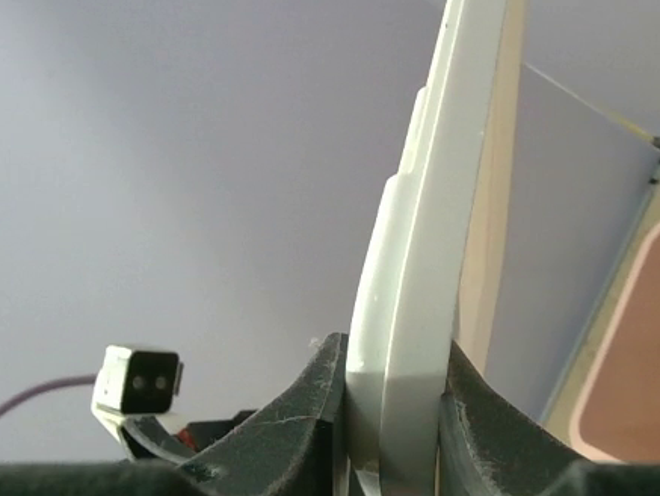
From the camera, how far is pixel (228,241)? Give it in centimetres. Format: JSON
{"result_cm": 78.4}
From the camera, how far is pixel (269,292)? Give it in centimetres. Format: JSON
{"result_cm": 79.6}
From the camera, how far is pixel (123,85)? Give it in centimetres. Format: JSON
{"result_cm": 75.4}
From the camera, how far is pixel (231,120)? Give it in centimetres. Format: JSON
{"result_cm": 77.5}
From the camera, how far is pixel (209,274)? Give it in centimetres. Format: JSON
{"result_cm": 78.3}
From the camera, how far is pixel (437,151)? Give it in centimetres. Format: JSON
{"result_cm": 11.9}
